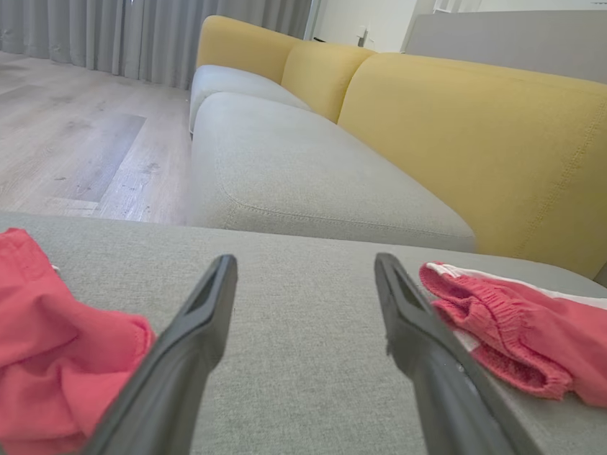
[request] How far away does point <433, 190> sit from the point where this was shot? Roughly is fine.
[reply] That's 94 cm.
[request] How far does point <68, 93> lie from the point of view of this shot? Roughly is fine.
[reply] About 209 cm from the camera.
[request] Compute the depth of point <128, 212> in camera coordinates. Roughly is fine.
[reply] It's roughly 107 cm from the lens.
